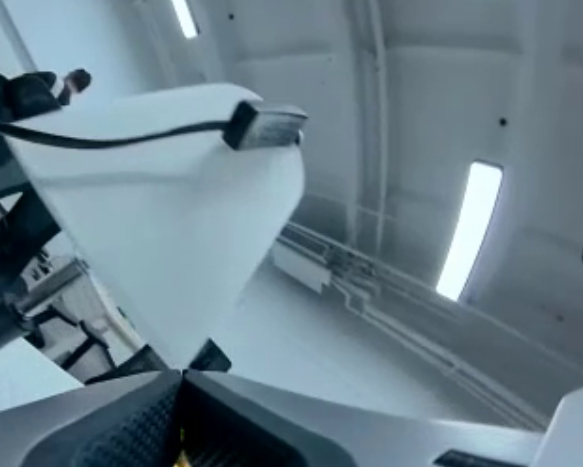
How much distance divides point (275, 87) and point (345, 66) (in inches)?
36.72

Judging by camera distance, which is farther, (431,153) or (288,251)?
(288,251)

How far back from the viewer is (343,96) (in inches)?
107.52

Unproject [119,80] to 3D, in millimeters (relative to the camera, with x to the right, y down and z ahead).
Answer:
(-2144, -2129, 3040)

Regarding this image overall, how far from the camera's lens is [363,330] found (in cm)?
356.1

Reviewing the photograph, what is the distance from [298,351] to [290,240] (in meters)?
1.38

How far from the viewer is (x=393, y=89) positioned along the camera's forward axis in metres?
2.51

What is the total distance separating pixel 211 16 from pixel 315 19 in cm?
122.6

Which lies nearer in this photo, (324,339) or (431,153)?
(431,153)

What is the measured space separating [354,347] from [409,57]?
2965 millimetres

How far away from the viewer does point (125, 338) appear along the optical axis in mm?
1561

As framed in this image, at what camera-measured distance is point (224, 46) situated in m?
2.97

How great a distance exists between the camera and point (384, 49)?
7.591 feet

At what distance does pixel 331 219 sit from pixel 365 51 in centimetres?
202.4

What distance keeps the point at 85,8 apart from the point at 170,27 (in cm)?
114.9

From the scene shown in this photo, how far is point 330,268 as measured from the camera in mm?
3515

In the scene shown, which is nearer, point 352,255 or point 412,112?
point 412,112

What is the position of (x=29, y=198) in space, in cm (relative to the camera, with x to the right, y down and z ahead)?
(-106.1, -15.1, 83.5)

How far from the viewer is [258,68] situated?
10.041ft

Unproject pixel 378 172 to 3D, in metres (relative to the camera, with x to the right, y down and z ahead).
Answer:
(0.910, -0.611, 3.053)

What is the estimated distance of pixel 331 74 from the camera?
8.699ft
